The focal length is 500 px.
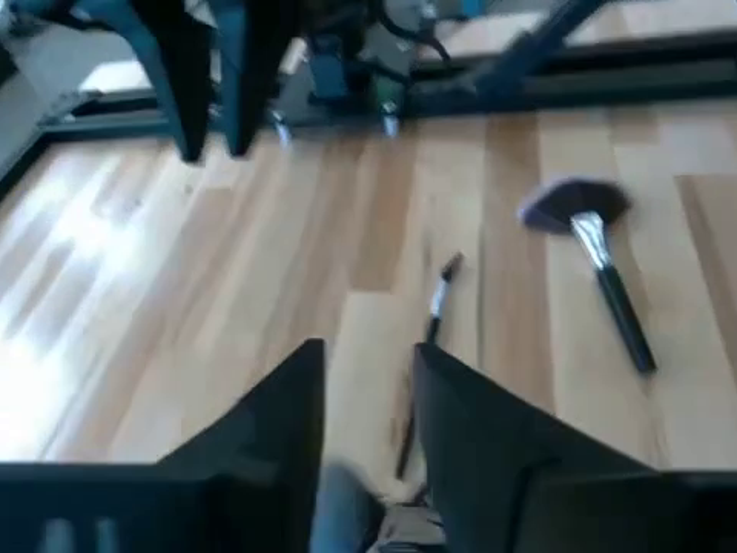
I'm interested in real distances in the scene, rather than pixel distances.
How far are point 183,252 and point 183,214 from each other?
0.052 m

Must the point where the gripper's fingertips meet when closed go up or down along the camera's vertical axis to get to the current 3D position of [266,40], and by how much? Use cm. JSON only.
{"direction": "up", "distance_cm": 12.1}

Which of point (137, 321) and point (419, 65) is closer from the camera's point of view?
point (137, 321)

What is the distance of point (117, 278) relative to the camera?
400mm

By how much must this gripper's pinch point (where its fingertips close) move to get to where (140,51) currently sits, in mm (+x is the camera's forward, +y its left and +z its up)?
(103, 103, 120)

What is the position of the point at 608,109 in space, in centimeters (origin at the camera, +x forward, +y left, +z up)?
(43.3, -20.1, 14.0)

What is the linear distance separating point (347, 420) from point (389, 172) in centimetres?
22.3

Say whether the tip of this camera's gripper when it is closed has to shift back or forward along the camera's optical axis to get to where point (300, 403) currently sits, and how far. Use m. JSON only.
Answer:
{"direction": "back", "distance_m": 0.036}

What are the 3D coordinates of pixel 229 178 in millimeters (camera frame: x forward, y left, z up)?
(463, 132, 92)

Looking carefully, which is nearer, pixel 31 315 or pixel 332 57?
pixel 31 315

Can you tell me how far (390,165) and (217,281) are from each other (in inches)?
7.01

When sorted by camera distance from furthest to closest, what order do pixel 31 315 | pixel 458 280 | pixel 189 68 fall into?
pixel 31 315
pixel 458 280
pixel 189 68

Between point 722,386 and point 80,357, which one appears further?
point 80,357

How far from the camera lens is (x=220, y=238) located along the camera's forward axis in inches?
16.19

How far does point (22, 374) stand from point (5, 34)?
4215 mm

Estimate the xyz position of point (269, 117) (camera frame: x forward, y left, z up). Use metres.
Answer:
(0.480, 0.097, 0.155)

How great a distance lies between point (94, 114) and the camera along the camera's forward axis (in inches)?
22.82

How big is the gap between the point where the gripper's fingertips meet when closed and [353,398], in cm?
19.6

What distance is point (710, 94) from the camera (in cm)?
41.9

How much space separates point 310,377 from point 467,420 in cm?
2.6

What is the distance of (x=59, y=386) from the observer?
338mm

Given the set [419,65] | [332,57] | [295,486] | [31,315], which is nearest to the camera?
[295,486]

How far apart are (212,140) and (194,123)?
30.8 centimetres

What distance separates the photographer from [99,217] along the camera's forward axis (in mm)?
460

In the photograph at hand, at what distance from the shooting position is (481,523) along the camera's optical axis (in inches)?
2.84

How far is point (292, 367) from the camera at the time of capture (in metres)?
0.088

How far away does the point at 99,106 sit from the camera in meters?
0.578
